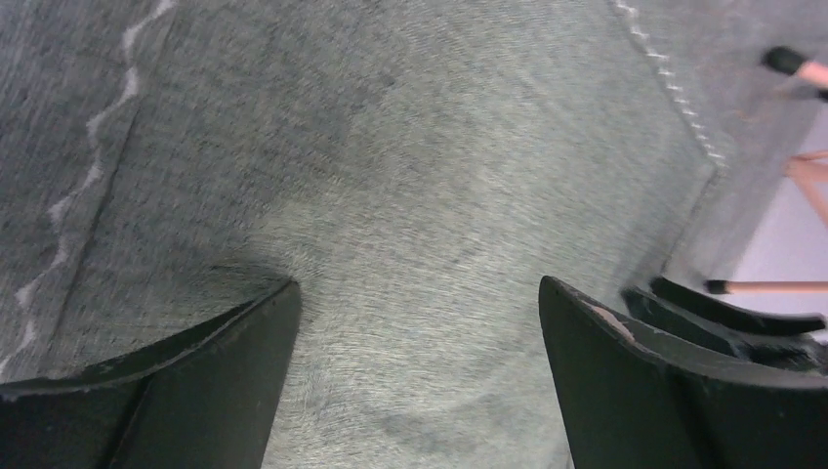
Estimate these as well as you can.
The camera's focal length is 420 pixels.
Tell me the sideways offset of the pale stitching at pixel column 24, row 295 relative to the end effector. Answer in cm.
Something like 9.6 cm left.
